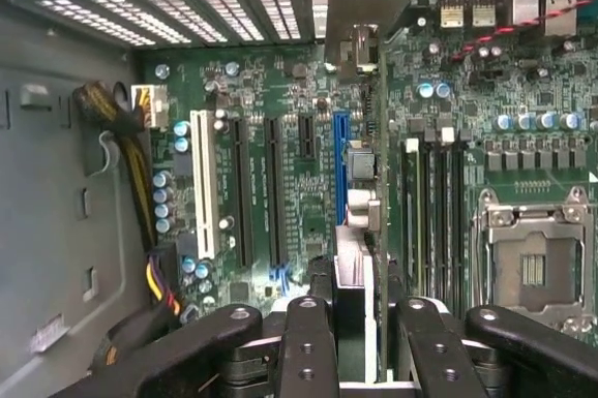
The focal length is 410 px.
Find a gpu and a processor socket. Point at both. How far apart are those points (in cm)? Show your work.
Gpu: at (359, 204), depth ≈ 12.7 cm
Processor socket: at (534, 263), depth ≈ 24.9 cm
Gap in the image plane ≈ 12.7 cm
Depth gap = 24.9 - 12.7 = 12.2 cm
Distance = √(gap in the image plane² + depth gap²) = √(12.7² + 12.2²) = 17.6 cm
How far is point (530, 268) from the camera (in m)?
0.25
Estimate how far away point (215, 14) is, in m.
0.18
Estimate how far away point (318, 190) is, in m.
0.25
